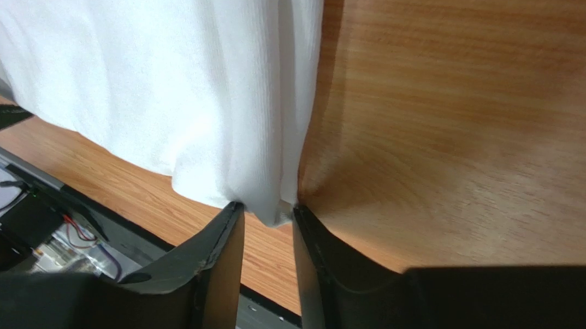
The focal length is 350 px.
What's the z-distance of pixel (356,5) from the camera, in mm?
77 millimeters

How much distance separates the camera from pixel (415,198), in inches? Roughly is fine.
4 inches

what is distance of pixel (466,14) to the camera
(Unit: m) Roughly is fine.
0.07 meters

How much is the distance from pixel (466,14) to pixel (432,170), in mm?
43 millimeters

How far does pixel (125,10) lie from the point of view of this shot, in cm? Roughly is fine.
11 centimeters

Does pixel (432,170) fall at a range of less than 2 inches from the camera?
No

